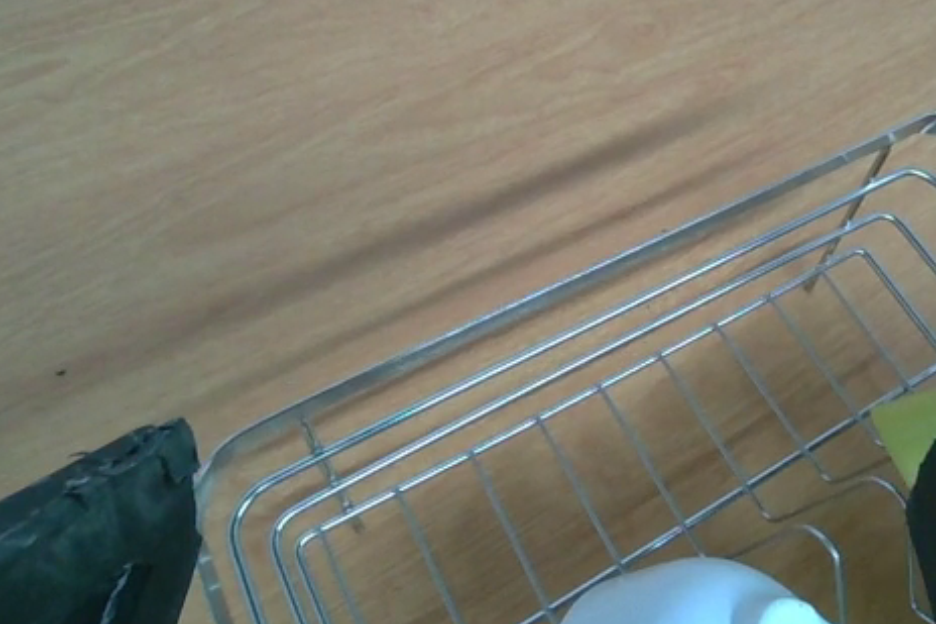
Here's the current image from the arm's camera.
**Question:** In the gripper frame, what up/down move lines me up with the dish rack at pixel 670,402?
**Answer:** It's 0.163 m down.

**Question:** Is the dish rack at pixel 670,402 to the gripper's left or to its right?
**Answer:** Right, that's it.

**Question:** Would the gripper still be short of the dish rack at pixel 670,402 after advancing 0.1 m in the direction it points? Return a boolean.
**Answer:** True

